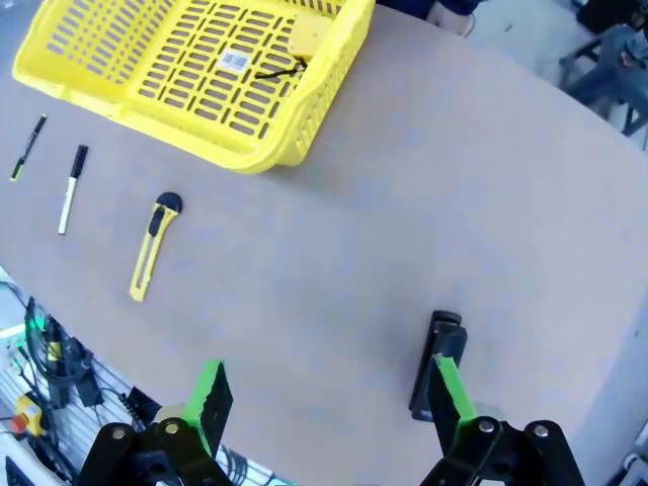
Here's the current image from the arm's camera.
Is the stapler at [436, 340] or is the point at [32, 119] the farther one from the camera?
Answer:
point at [32, 119]
What depth does the camera see the point at [280, 137] at in millimetres?
Answer:
222
Estimate the camera's range to the point at [457, 135]. In millimetres, please.
Answer:
323
Work out how far the point at [320, 183] is from the camera's viewpoint. In millimetres, please.
Answer:
360
Please report the distance between the lens and the point at [143, 272]. In millimetres, please.
Answer:
414
Camera distance of the point at [413, 262] in millimetres?
Answer:
341
How far is the stapler at [436, 340] from the point at [457, 135] in millimetres?
Answer:
193
